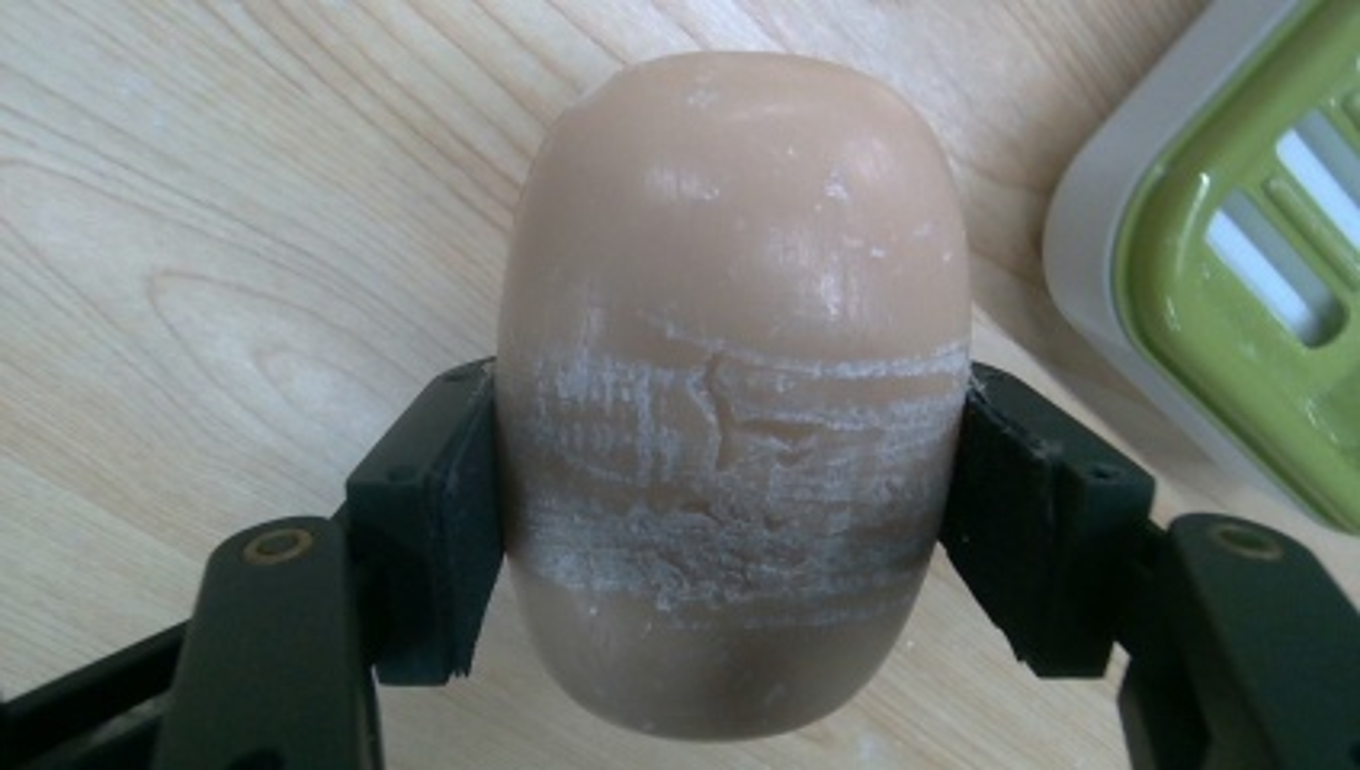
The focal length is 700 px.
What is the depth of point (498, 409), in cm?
8.0
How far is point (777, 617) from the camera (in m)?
0.076
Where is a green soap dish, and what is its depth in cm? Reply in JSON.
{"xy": [1201, 235], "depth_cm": 9.9}
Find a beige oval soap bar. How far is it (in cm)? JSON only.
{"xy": [732, 354], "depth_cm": 6.6}
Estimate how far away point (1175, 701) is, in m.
0.063
